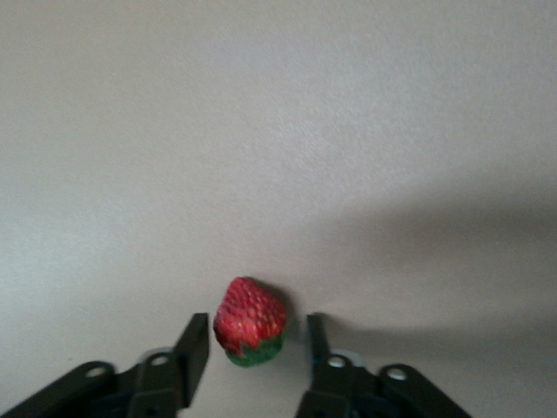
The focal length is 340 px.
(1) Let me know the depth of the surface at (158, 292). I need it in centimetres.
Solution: 19.4 cm
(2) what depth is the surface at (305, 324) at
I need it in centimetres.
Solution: 16.3 cm
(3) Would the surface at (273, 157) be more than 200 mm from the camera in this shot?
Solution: no
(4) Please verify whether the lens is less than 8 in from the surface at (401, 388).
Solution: yes
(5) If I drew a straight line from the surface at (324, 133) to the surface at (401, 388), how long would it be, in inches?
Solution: 4.0 in
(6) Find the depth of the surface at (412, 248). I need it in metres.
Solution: 0.140 m
